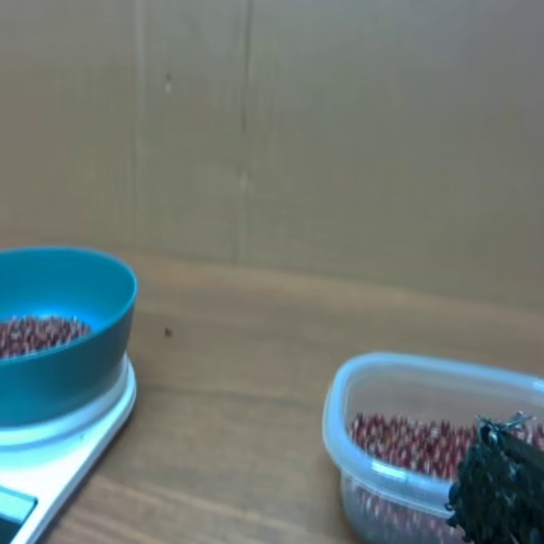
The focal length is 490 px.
Operator: How much more must the gripper move forward for its fingers to be level with the large round bright blue bowl at 70,281? Round it.
Robot: 30 centimetres
Operator: In the approach direction, what's the distance between the fingertips and the small white square kitchen scale at 49,451? Round it.
Robot: 16 centimetres
Operator: Given the wrist camera frame, should the end effector be moved up or down to point directly at the small white square kitchen scale at 49,451?
Robot: down
Operator: Is the small white square kitchen scale at 49,451 right of the gripper or left of it?
Robot: left
Operator: From the wrist camera view, is the large round bright blue bowl at 70,281 on the gripper's left side?
Robot: yes
